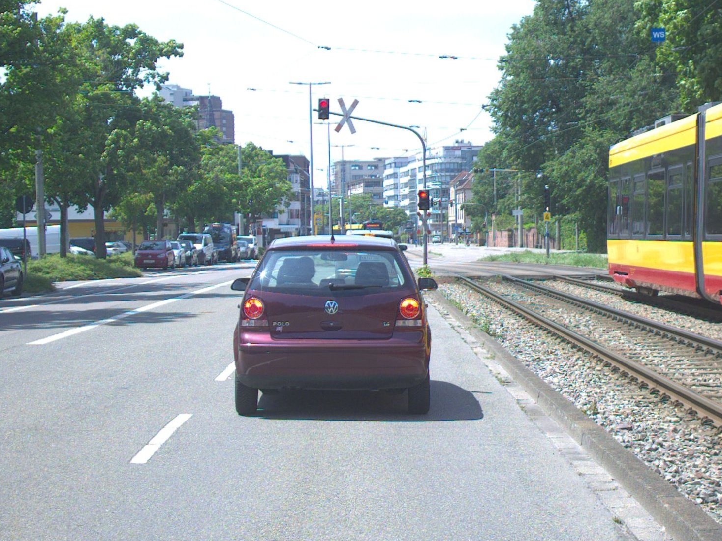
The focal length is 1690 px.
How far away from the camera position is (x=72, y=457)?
1143cm

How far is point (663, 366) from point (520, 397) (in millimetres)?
4226

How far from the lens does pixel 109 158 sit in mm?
71974

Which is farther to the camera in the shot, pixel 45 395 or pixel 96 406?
pixel 45 395

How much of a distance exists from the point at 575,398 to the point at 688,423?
147 centimetres

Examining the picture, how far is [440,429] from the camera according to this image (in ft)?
42.4

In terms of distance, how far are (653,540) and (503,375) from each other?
9323 mm

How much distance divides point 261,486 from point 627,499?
218cm

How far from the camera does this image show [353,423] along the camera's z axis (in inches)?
525

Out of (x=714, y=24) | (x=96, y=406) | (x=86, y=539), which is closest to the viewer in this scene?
(x=86, y=539)

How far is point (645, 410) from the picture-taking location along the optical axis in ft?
46.4

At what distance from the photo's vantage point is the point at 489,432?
12912 millimetres

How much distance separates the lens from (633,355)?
20877 mm

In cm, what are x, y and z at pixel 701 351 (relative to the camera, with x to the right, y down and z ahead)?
(433, 102, 2144)

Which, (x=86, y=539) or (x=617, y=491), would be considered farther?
(x=617, y=491)

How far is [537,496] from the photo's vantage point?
974 centimetres

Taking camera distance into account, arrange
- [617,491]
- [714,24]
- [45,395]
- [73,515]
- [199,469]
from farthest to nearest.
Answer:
[714,24]
[45,395]
[199,469]
[617,491]
[73,515]

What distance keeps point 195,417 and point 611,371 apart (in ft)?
20.2

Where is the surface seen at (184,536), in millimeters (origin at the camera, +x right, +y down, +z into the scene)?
(-882, 1323, 8460)

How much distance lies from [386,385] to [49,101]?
38959 mm

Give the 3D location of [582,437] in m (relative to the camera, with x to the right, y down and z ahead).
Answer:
(1.64, 1.23, 12.47)

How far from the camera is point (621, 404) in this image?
14561mm
